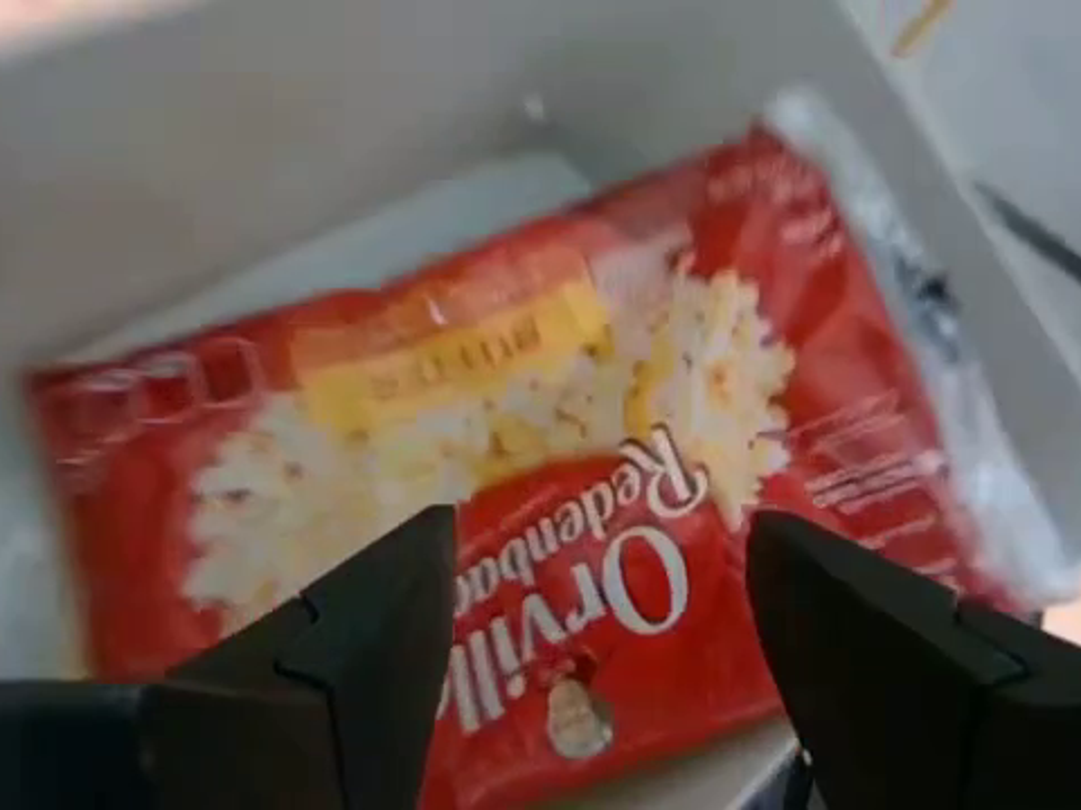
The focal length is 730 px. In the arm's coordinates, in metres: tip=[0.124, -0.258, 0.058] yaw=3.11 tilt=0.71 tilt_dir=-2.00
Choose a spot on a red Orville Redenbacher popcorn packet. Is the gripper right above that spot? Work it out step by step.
Red Orville Redenbacher popcorn packet: at (548, 496)
Where the gripper would land: (559, 542)
Offset right in the image ≈ -0.001 m
Offset up in the image ≈ 0.008 m
Image right, in the arm's axes = (cos(yaw), sin(yaw)) = (cos(3.11), sin(3.11)) = (-1.000, 0.032)
Image up, in the arm's axes = (-sin(yaw), cos(yaw)) = (-0.032, -1.000)
Move = offset right × image right + offset up × image up = -0.001 × (-1.000, 0.032) + 0.008 × (-0.032, -1.000) = (0.001, -0.008) m
New position = tip + move = (0.124, -0.258) + (0.001, -0.008) = (0.125, -0.266) m
Length of the move = √(0.001² + (-0.008)²) = 0.008 m
Lined up (within 0.02 m)? 0.008 < 0.02, so yes
